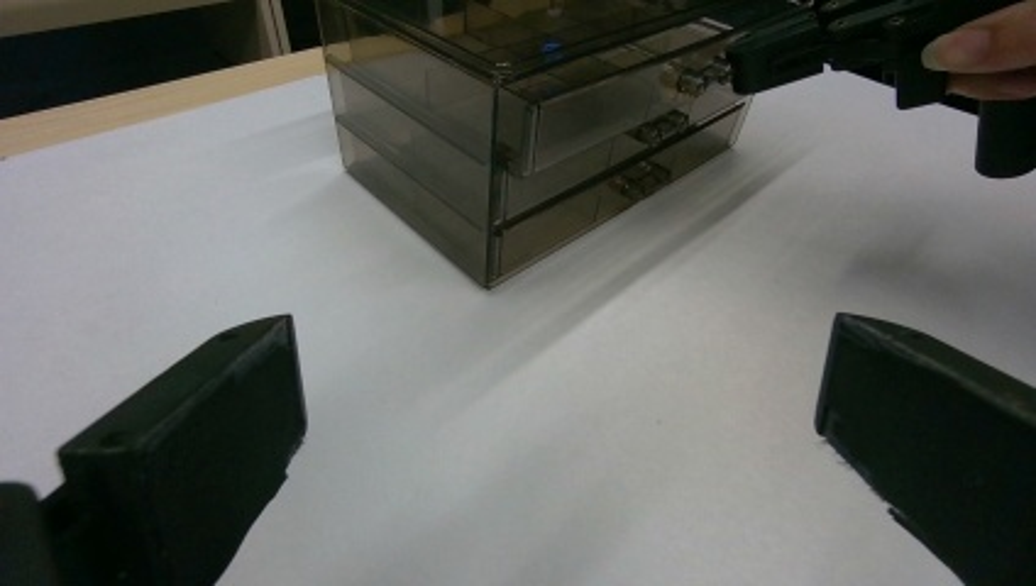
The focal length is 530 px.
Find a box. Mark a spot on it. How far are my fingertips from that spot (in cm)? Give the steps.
Where the fingertips would meet: at (563, 328), depth ~ 11.4 cm
Box: at (531, 111), depth ~ 20.2 cm
Ahead = object depth - fingertip depth = 20.2 - 11.4 = 8.8 cm
Right of the fingertips ~ -0.5 cm
Down from the fingertips ~ -7.7 cm
Straight-line distance = sqrt(ahead**2 + right**2 + down**2) = sqrt(8.8**2 + (-0.5)**2 + (-7.7)**2) = 11.7 cm
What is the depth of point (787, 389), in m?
0.236
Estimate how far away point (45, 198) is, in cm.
28.4
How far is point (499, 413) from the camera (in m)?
0.215
